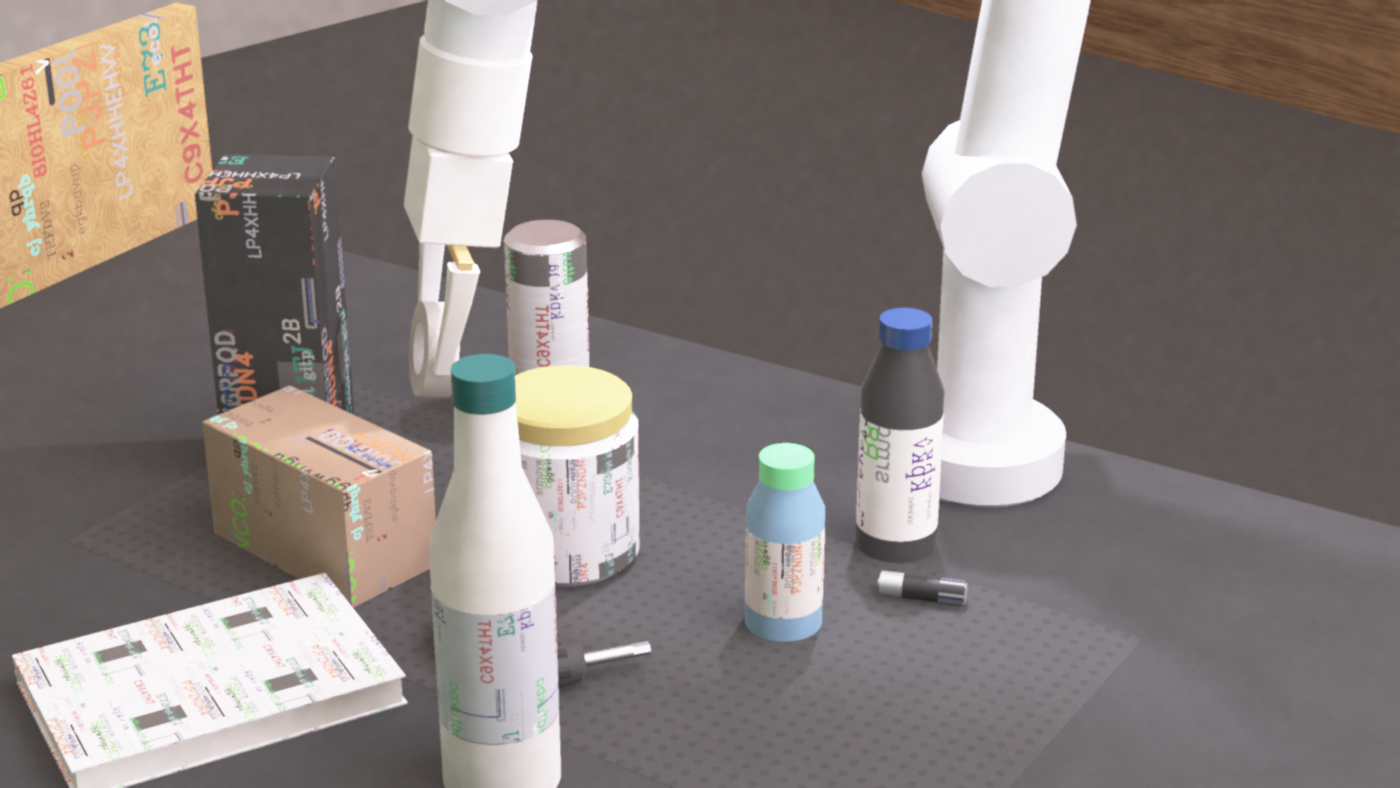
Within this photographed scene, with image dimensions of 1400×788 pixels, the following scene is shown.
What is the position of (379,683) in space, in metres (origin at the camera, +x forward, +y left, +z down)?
(1.181, 0.170, 0.154)

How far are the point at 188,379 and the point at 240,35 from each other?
3.13 m

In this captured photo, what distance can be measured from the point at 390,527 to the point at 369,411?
0.24 meters

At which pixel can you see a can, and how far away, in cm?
[546,295], 143.2 cm

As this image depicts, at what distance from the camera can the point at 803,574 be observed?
4.049 feet

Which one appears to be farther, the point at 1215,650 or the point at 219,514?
the point at 219,514

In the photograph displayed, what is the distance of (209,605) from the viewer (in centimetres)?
125.0

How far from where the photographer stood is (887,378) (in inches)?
50.55

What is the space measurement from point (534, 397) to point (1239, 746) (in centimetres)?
43.7

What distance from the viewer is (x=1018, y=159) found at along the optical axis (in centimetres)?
129.9

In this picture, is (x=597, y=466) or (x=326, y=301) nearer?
(x=597, y=466)

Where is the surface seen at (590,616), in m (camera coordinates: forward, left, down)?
(1.274, 0.063, 0.127)

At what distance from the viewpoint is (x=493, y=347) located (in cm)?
160.0

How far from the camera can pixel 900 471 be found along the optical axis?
1.30 metres

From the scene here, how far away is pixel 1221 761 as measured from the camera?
114.9 cm

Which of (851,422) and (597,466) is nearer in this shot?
(597,466)

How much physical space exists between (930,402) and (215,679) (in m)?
0.43

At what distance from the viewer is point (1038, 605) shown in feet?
4.22
